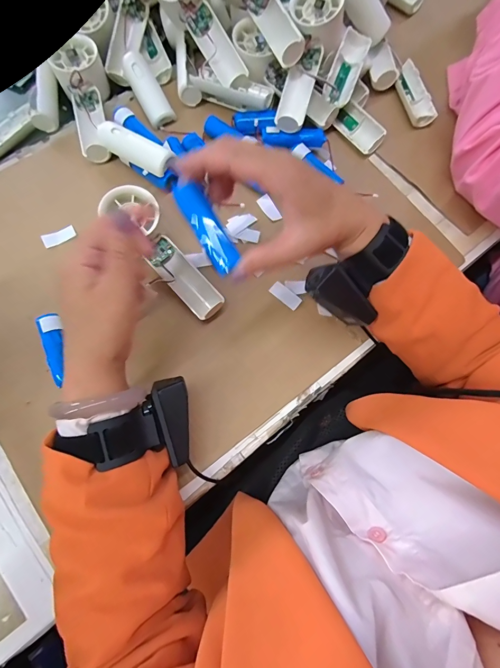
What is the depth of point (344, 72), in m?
0.380
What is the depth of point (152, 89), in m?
0.399
